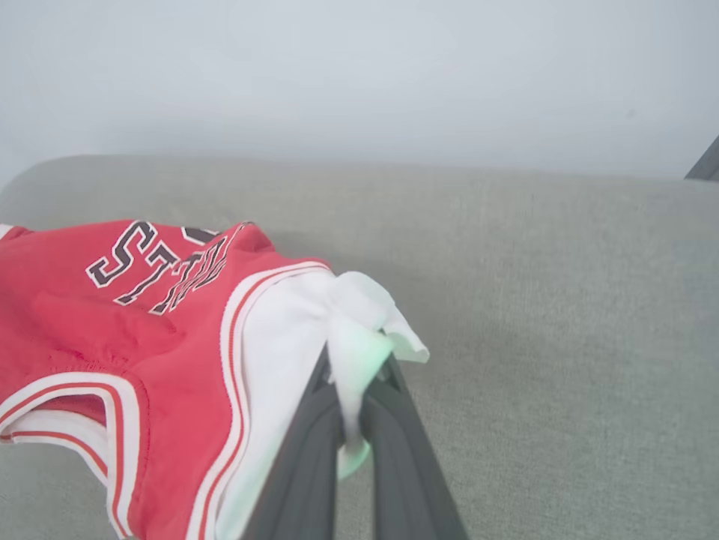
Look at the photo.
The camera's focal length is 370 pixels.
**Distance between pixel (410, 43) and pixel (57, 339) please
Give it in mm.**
About 435 mm

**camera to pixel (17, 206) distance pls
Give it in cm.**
About 49.7 cm

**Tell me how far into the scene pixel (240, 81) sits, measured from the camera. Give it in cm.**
About 49.6 cm

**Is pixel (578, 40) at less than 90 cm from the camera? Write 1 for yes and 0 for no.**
1

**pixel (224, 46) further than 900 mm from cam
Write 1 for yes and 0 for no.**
0

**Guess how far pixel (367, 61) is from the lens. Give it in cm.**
About 44.0 cm

